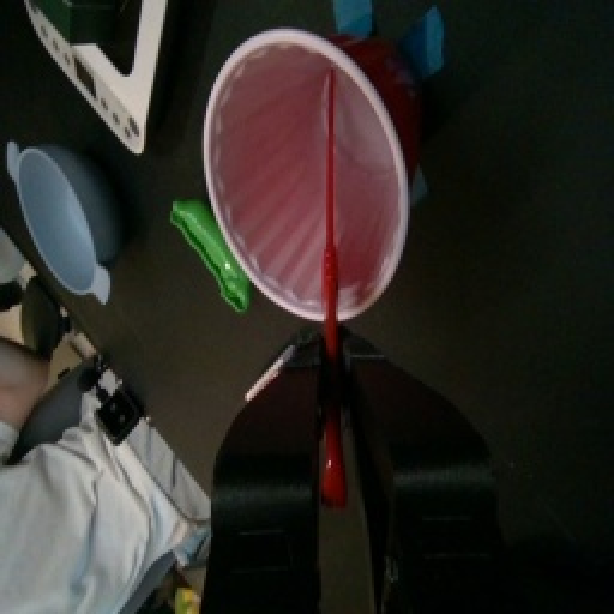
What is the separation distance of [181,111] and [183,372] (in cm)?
24.3

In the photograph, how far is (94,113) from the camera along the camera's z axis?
1.252 ft

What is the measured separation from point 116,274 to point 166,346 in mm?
93

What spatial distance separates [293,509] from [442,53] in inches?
8.54

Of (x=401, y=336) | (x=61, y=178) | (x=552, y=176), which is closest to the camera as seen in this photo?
(x=552, y=176)

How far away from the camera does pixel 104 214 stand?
37.4 centimetres

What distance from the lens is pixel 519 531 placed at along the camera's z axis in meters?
0.30

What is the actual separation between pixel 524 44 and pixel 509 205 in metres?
0.07

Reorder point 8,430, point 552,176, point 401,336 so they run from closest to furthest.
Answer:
1. point 552,176
2. point 401,336
3. point 8,430

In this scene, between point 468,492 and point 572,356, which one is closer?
point 468,492

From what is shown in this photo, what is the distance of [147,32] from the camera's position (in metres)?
0.27

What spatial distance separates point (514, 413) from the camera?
269mm

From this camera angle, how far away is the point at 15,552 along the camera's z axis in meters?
0.68

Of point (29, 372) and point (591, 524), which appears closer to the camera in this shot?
point (591, 524)

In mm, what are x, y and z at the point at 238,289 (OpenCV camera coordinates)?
(-61, -10, 329)

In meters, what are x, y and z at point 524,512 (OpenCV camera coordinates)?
(0.168, 0.121, 0.291)

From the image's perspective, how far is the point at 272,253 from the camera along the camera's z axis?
0.20m

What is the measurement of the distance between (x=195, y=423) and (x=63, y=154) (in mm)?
278

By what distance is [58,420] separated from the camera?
0.80m

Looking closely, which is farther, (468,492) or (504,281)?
(504,281)

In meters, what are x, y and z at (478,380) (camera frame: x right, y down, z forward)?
(0.124, 0.041, 0.274)

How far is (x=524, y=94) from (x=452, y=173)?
0.05 metres

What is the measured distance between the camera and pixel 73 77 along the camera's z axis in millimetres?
342
